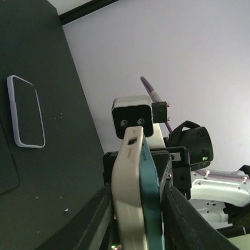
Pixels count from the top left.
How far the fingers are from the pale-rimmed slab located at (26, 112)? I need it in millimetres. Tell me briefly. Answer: About 402 millimetres from the pale-rimmed slab located at (26, 112).
